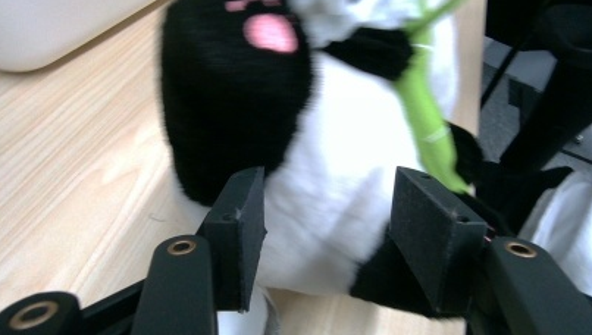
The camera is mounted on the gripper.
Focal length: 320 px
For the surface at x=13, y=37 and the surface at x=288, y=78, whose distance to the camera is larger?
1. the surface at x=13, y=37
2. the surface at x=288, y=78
1
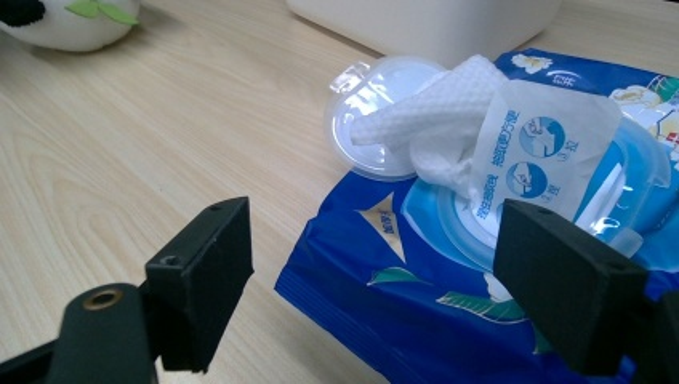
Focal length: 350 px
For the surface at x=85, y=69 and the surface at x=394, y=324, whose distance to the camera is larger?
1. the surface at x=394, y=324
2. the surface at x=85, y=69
2
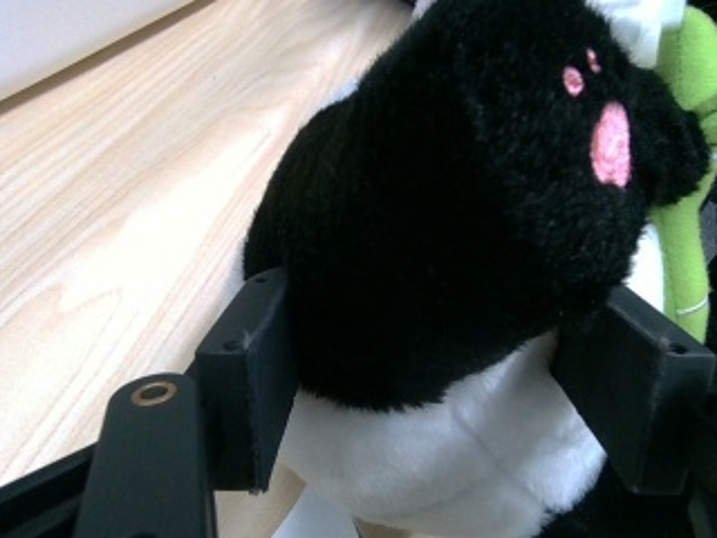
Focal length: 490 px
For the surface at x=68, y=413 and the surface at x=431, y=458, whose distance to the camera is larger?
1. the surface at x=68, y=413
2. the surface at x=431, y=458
1
